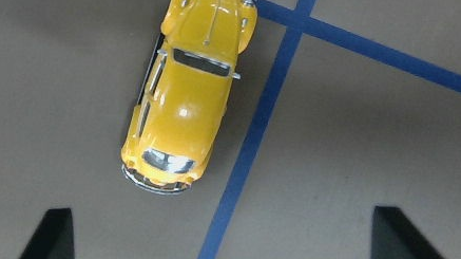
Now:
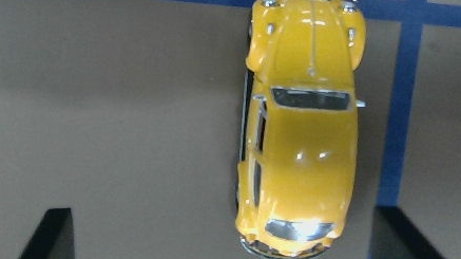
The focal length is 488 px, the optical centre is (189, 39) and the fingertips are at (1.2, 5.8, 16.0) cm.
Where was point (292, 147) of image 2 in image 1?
[177, 96]
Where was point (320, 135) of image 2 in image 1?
[200, 91]
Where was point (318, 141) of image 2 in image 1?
[198, 95]
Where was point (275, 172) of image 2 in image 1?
[160, 113]
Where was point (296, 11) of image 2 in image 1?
out of view
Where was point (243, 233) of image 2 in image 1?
[124, 160]
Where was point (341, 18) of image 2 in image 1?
[239, 9]
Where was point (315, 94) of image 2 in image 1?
[205, 60]
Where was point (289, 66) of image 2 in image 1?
[191, 35]
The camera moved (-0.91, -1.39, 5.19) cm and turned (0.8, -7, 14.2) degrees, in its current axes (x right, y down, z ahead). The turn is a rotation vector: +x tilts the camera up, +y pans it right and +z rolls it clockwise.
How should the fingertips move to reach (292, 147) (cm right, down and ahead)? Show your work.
Same point in image 1: (177, 96)
Lens distortion: small
With the camera's turn undone = (177, 96) rotated by (-0.8, 7, -14.2) degrees = (252, 97)
Parallax in y = 97 − 147 = -50 px
Pixels from centre = 97 − 39 = 58 px
Depth = (focal length × move down − pixels from centre × move ahead) ÷ parallax = (488 × (-1.39) − 58 × 5.19) ÷ (-50) = (-678.32 − 301.02) ÷ (-50) = -979.34 ÷ (-50) = 19.6 cm
Right of the camera = (x − centre x) × depth ÷ focal length = (292 − 189) × 19.6 ÷ 488 = 4.1 cm
Down from the camera = (y − centre y) × depth ÷ focal length = (147 − 39) × 19.6 ÷ 488 = 4.3 cm
From the fingertips = (right, down, depth) − fingertips = (4.1, 4.3, 19.6) − (1.2, 5.8, 16.0) = (2.9, -1.5, 3.6) cm
Between the fingers? no
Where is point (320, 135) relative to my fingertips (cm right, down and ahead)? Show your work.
Same point in image 1: (200, 91)
Lens distortion: small
With the camera's turn undone = (200, 91) rotated by (-0.8, 7, -14.2) degrees = (273, 87)
Parallax in y = 87 − 135 = -48 px
Pixels from centre = 87 − 39 = 48 px
Depth = (focal length × move down − pixels from centre × move ahead) ÷ parallax = (488 × (-1.39) − 48 × 5.19) ÷ (-48) = (-678.32 − 249.12) ÷ (-48) = -927.44 ÷ (-48) = 19.3 cm
Right of the camera = (x − centre x) × depth ÷ focal length = (320 − 189) × 19.3 ÷ 488 = 5.2 cm
Down from the camera = (y − centre y) × depth ÷ focal length = (135 − 39) × 19.3 ÷ 488 = 3.8 cm
From the fingertips = (right, down, depth) − fingertips = (5.2, 3.8, 19.3) − (1.2, 5.8, 16.0) = (4.0, -2.0, 3.3) cm
Between the fingers? no
